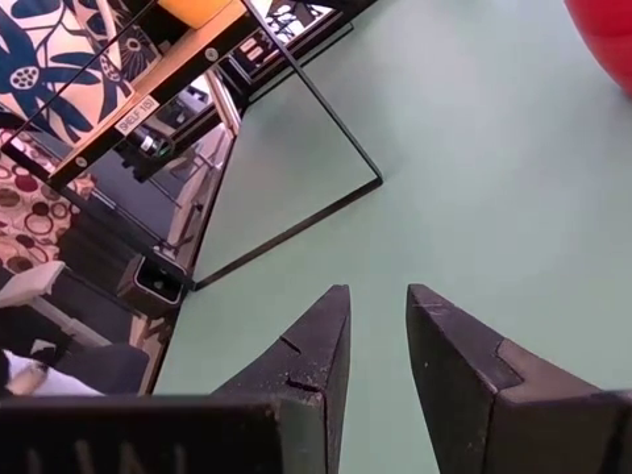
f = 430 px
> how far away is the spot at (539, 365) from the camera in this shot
Looks like 0.064 metres.
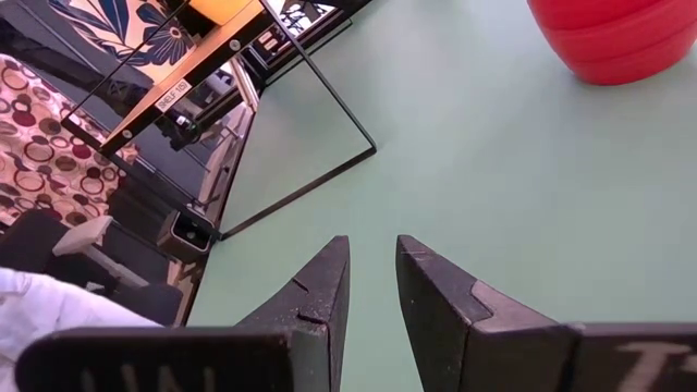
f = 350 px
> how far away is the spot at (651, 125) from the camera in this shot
Looks like 0.177 metres.
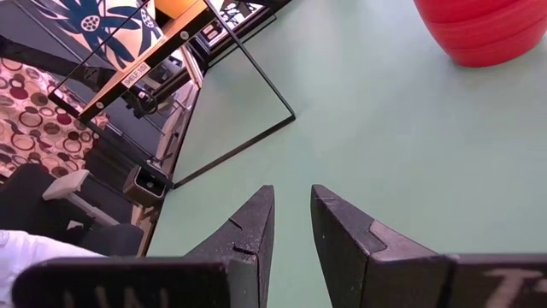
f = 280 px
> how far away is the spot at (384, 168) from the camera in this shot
Looks like 0.203 metres.
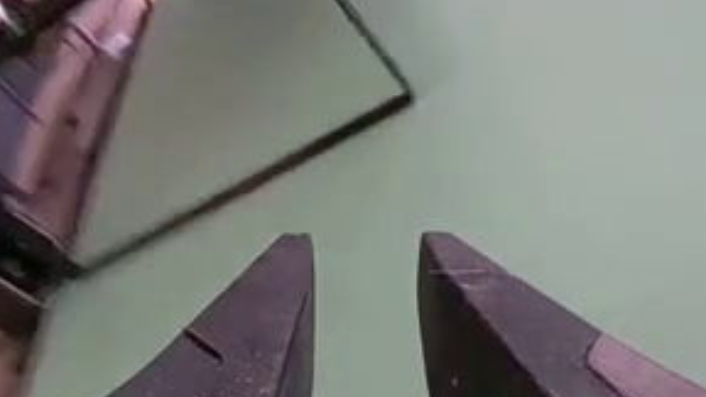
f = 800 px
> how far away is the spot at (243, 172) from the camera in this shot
Looks like 0.384 metres.
